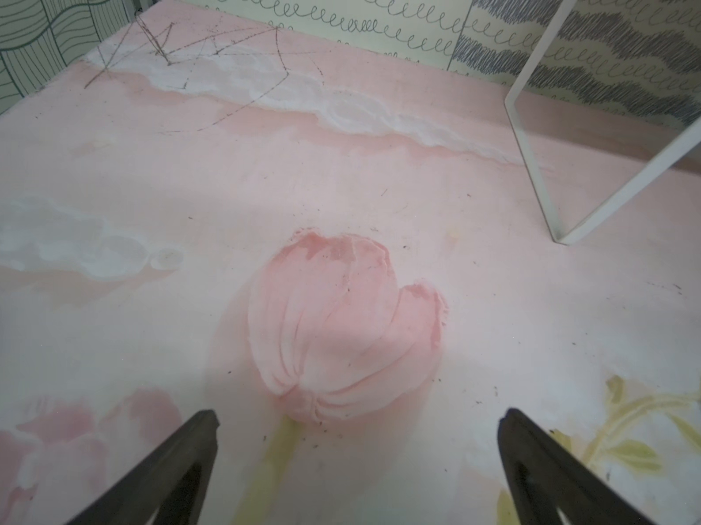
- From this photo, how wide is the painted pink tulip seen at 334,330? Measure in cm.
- Something like 10.0 centimetres.
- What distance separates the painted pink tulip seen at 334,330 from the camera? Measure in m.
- 0.158 metres.
